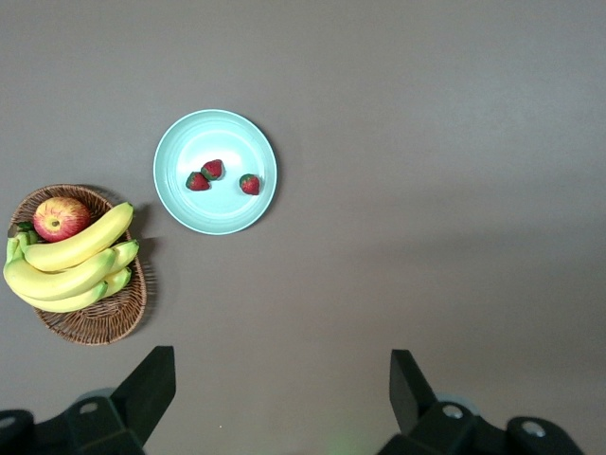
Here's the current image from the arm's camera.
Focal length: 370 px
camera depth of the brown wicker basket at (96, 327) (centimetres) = 64.0
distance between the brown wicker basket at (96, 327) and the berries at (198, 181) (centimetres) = 32.3
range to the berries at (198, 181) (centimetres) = 58.1
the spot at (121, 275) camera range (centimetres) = 59.0
